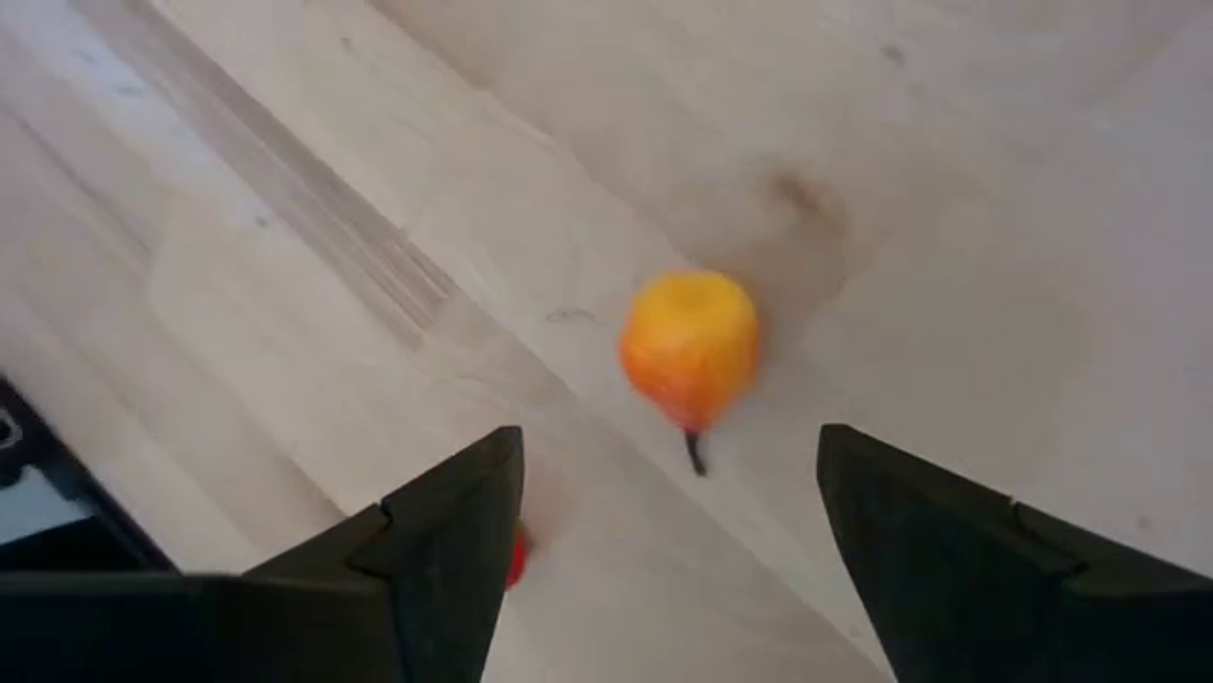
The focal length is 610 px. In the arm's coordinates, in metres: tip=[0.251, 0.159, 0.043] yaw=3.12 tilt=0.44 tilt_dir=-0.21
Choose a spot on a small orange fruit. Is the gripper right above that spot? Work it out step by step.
Small orange fruit: at (688, 344)
Going straight down, the gripper lands at: (706, 398)
Error right in the picture ≈ -0.003 m
Error up in the picture ≈ 0.012 m
Picture right, in the arm's axes = (cos(yaw), sin(yaw)) = (cos(3.12), sin(3.12)) = (-1.000, 0.022)
Picture up, in the arm's axes = (-sin(yaw), cos(yaw)) = (-0.022, -1.000)
Move = error right × picture right + error up × picture up = -0.003 × (-1.000, 0.022) + 0.012 × (-0.022, -1.000) = (0.003, -0.012) m
New position = tip + move = (0.251, 0.159) + (0.003, -0.012) = (0.254, 0.147) m
Distance to move = √(0.003² + (-0.012)²) = 0.012 m
Lined up (within 0.02 m)? 0.012 < 0.02, so yes
